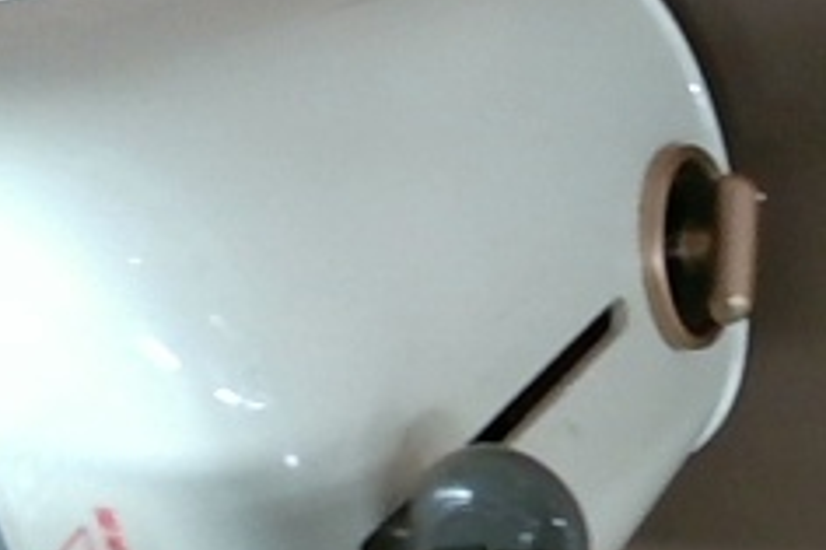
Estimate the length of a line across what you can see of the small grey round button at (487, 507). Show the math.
Actual size ≈ 2.3 cm
Edges: (418, 485), (591, 542)
Apparent size = √((591 − 418)² + (542 − 485)²) = 182 px
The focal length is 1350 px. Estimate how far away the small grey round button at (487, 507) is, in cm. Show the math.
Distance = focal length × actual size / apparent size = 1350 × 2.3 / 182 = 17.1 cm
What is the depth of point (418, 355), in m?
0.187
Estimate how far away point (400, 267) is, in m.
0.191
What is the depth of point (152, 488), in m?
0.167
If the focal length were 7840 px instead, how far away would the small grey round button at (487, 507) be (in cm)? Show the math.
Distance = focal length × actual size / apparent size = 7840 × 2.3 / 182 = 99.1 cm
